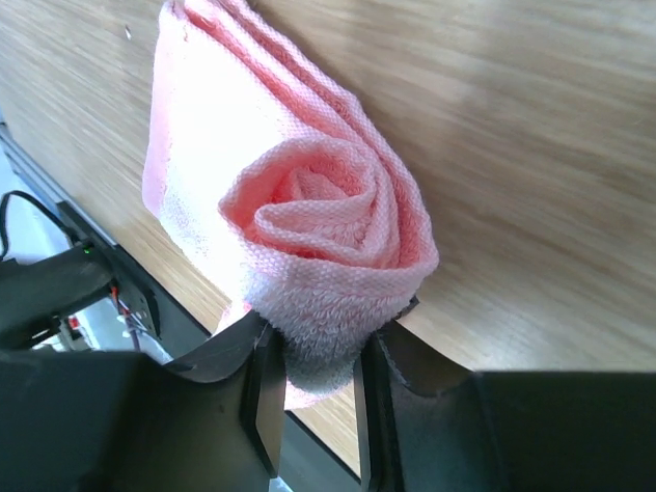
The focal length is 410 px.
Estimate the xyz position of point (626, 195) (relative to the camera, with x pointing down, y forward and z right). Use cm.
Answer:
(-1.1, 8.9, 6.6)

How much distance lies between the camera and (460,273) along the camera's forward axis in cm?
13.0

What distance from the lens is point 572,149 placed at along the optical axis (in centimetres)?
9.2

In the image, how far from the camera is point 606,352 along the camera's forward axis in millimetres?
108

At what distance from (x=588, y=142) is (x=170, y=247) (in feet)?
0.902

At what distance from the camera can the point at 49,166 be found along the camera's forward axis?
1.481 ft

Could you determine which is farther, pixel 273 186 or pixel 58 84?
pixel 58 84

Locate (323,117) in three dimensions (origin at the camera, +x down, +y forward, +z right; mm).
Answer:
(-38, 121, -1)

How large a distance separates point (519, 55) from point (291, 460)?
1.073 feet

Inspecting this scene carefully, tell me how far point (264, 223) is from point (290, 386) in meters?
0.050

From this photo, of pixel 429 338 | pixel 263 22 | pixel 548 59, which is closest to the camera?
pixel 548 59

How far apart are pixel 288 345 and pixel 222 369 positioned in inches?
1.37

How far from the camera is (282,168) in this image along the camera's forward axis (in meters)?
0.118

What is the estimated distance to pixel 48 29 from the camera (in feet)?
0.904

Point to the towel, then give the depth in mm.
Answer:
(317, 224), 111 mm

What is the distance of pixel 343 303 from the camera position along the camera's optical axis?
0.326 feet

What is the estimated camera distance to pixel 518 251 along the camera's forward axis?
11.3 centimetres

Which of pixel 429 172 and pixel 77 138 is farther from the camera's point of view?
pixel 77 138
